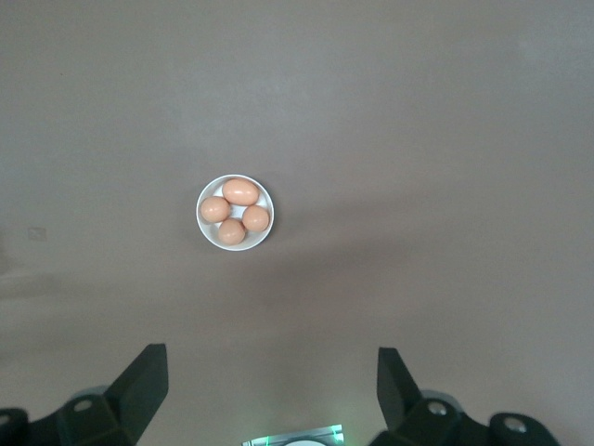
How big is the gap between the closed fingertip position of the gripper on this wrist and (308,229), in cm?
45.2

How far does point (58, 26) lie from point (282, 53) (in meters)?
0.34

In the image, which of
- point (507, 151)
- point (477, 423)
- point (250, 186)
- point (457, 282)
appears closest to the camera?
point (477, 423)

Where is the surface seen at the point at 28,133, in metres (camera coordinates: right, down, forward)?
(-0.429, -0.144, 0.563)

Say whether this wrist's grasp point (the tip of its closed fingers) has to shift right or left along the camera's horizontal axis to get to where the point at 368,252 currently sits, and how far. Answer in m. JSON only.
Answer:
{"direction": "right", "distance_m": 0.130}

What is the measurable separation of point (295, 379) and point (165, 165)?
44.8 cm

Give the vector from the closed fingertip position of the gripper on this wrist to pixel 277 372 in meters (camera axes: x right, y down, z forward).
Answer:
(-0.031, 0.215, 0.503)

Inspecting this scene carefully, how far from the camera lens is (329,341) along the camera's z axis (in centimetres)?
65.7

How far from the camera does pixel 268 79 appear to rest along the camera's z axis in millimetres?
560

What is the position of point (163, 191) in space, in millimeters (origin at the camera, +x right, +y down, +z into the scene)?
(-223, -54, 590)

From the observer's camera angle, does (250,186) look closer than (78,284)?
Yes

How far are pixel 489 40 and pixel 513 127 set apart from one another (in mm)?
144

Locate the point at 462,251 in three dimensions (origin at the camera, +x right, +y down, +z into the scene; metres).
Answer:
(0.288, 0.047, 0.630)

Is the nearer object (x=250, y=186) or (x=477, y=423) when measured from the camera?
(x=477, y=423)

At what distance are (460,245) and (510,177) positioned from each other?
0.14 meters

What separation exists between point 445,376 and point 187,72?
0.70 meters

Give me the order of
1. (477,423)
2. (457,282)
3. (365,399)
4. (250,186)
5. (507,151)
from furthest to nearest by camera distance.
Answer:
(365,399) > (457,282) > (507,151) > (250,186) > (477,423)

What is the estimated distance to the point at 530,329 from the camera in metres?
0.67

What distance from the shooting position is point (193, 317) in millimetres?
638

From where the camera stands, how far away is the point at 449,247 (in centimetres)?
62.8

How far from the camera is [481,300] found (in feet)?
2.14

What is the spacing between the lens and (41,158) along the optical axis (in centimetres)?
57.1

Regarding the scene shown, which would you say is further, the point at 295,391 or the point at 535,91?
the point at 295,391

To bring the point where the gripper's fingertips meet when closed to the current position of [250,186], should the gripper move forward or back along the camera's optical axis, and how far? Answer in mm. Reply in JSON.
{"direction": "forward", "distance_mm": 388}

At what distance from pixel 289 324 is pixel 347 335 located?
0.359 ft

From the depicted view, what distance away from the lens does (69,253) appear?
0.60 metres

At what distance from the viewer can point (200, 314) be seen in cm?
63.7
